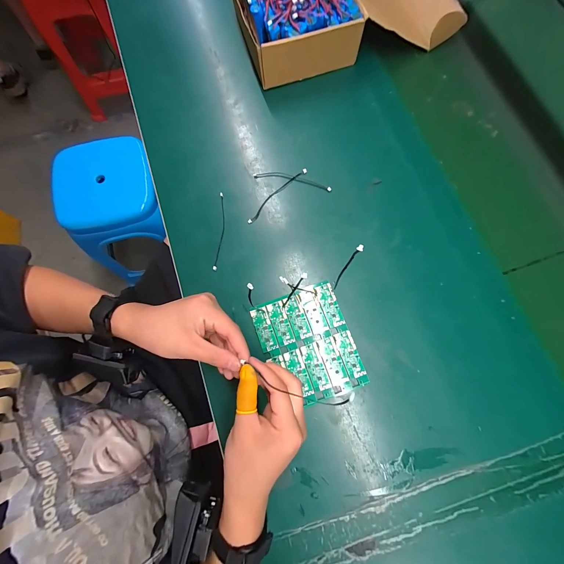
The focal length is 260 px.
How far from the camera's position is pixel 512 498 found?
0.31 m

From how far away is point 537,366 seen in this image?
0.34 meters

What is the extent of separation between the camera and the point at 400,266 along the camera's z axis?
0.39 metres

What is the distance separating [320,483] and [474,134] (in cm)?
57.7

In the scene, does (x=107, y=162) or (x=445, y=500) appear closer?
(x=445, y=500)

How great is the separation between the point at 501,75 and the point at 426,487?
0.69 metres

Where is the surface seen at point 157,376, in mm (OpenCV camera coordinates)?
(-222, 169, 473)

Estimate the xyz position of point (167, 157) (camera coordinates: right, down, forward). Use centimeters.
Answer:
(-19.6, -21.3, 45.2)

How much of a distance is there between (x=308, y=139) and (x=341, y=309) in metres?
0.29

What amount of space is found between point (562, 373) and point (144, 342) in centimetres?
52.7

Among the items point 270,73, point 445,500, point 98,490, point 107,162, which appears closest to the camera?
point 98,490

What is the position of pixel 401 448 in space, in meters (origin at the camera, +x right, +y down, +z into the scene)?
(0.150, 0.209, 0.332)

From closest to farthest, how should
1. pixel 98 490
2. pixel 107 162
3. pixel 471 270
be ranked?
pixel 98 490
pixel 471 270
pixel 107 162

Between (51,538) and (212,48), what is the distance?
706 millimetres

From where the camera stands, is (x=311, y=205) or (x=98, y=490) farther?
(x=311, y=205)

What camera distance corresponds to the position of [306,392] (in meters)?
0.35

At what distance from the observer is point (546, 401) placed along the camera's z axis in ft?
1.10

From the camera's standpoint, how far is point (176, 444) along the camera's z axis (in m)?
0.38

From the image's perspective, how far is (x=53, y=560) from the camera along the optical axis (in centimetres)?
20.4

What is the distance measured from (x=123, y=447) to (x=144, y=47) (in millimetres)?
709

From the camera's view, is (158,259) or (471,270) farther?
(158,259)

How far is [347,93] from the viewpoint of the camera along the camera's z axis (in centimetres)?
46.3

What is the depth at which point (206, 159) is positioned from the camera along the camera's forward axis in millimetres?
444
